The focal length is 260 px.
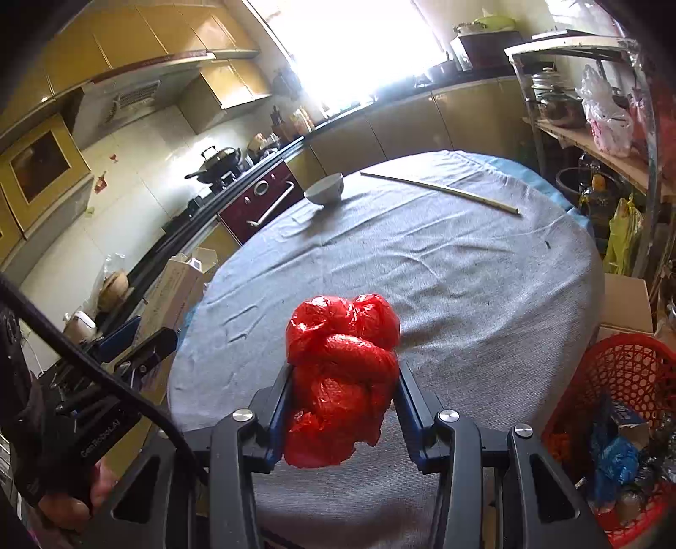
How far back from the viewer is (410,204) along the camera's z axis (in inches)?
18.10

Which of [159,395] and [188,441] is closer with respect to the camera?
[188,441]

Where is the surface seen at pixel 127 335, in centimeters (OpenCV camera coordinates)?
(-18.0, 3.1, 16.1)

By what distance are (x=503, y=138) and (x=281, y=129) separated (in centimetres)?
163.4

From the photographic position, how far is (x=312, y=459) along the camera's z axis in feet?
0.291

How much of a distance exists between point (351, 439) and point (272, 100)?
240.4cm

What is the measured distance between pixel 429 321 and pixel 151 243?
1389 mm

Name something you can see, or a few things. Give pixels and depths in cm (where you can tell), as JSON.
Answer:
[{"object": "red mesh trash basket", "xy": [625, 368]}, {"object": "crumpled red plastic bag", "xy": [342, 372], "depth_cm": 9.7}, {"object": "box", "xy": [178, 287], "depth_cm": 15.9}]

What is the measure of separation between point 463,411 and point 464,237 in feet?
0.779

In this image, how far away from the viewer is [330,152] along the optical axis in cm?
148.7

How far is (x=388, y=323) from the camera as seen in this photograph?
11.0cm

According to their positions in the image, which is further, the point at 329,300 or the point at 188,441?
the point at 329,300

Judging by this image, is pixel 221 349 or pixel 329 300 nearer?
pixel 329 300

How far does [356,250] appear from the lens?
0.431 metres

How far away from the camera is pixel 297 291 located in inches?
17.10

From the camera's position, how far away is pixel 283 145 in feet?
5.745

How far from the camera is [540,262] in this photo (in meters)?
0.230

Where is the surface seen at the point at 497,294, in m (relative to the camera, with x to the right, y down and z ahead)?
(0.164, -0.004, 0.240)
